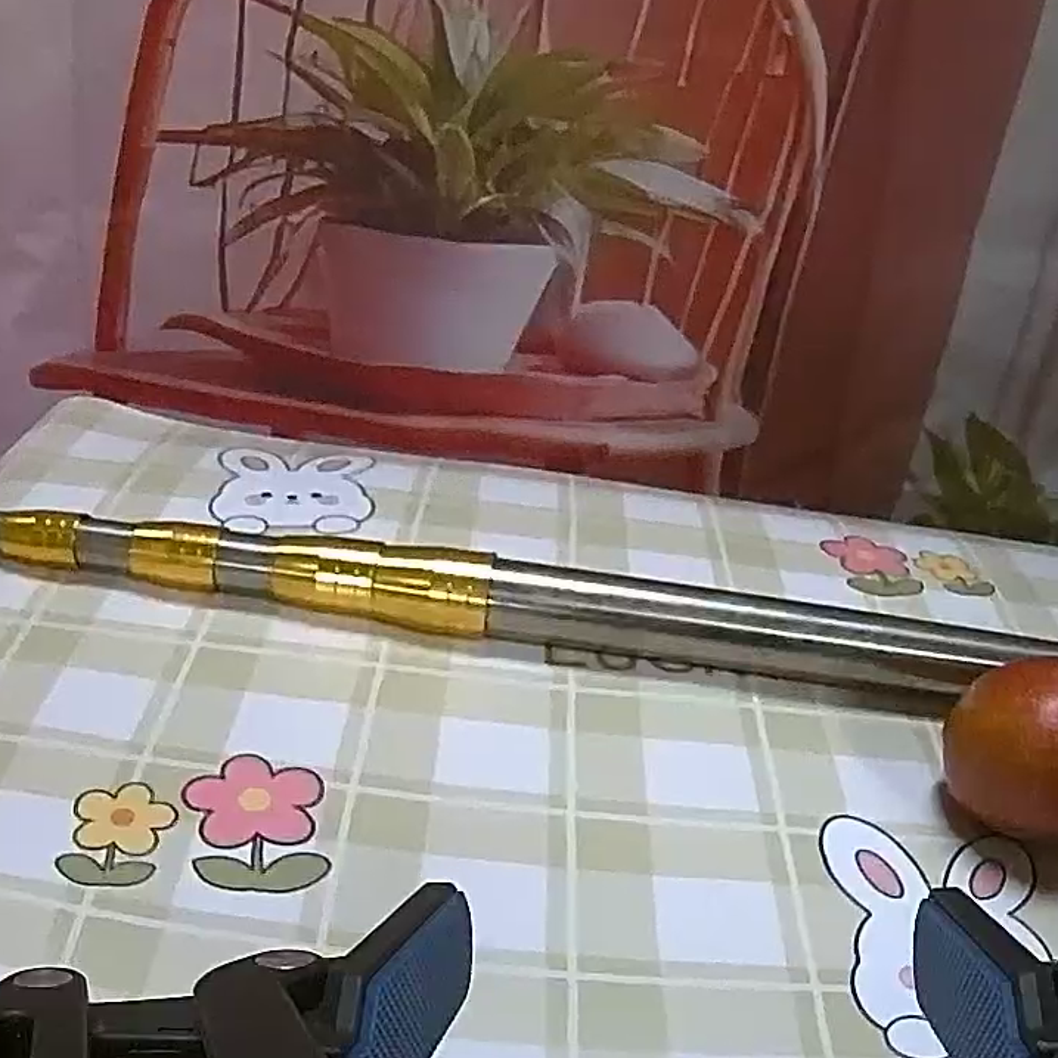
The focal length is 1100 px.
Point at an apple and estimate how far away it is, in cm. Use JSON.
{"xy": [1030, 732], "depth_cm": 31.4}
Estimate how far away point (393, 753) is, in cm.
32.1
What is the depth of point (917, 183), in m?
0.617
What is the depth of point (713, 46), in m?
0.552
